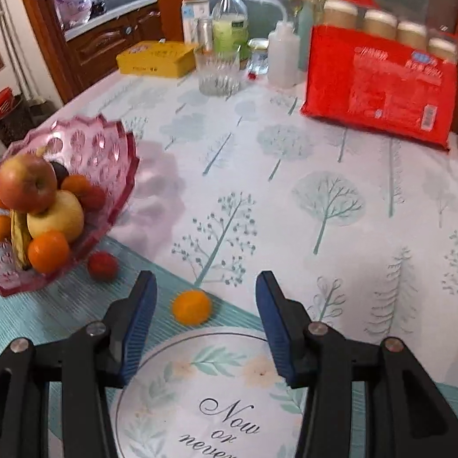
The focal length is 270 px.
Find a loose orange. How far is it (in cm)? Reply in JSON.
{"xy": [190, 305], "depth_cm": 22.3}
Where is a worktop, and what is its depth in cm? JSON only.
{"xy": [336, 178], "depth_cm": 32.6}
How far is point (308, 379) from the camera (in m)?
0.063
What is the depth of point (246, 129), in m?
0.397
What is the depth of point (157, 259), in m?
0.281
